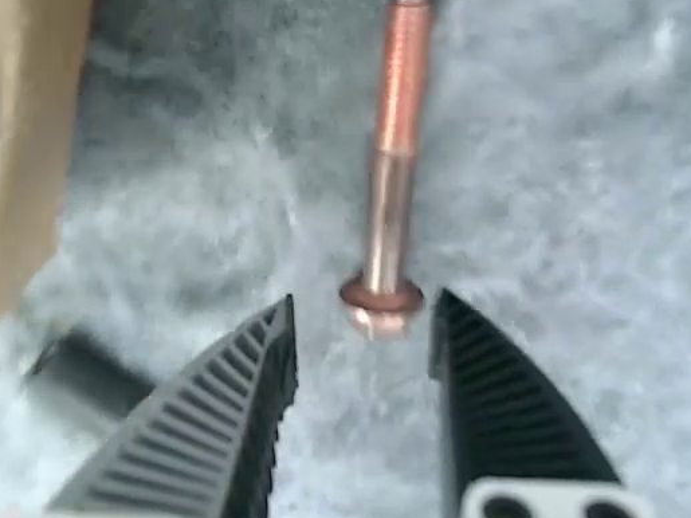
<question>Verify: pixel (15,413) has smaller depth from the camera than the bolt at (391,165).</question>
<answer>no</answer>
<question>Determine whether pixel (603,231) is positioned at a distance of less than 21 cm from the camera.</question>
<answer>yes</answer>
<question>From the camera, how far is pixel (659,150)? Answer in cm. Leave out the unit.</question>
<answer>13.9</answer>
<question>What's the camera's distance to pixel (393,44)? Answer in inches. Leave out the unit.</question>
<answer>4.7</answer>
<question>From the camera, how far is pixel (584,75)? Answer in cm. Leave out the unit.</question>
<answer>12.9</answer>
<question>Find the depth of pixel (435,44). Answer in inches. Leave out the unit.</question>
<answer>4.8</answer>
